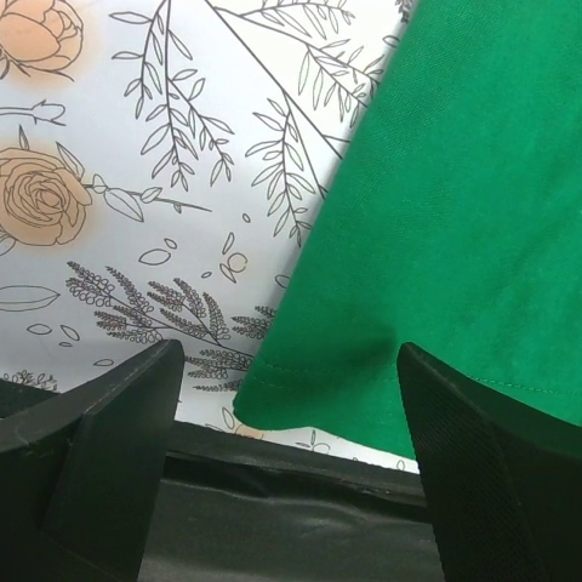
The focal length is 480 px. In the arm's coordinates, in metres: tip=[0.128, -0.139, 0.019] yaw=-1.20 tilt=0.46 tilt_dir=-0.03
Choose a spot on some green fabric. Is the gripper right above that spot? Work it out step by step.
Green fabric: pixel (502, 230)
Where the gripper would land: (284, 348)
Offset right in the picture ≈ 0.069 m
Offset up in the picture ≈ 0.034 m
Picture right, in the arm's axes = (cos(yaw), sin(yaw)) = (cos(-1.20), sin(-1.20)) = (0.362, -0.932)
Picture up, in the arm's axes = (-sin(yaw), cos(yaw)) = (0.932, 0.362)
Move = offset right × picture right + offset up × picture up = 0.069 × (0.362, -0.932) + 0.034 × (0.932, 0.362) = (0.057, -0.052) m
New position = tip + move = (0.128, -0.139) + (0.057, -0.052) = (0.185, -0.191) m
Distance to move = √(0.057² + (-0.052)²) = 0.077 m
Lined up (within 0.02 m)? 0.077 ≥ 0.02, so no
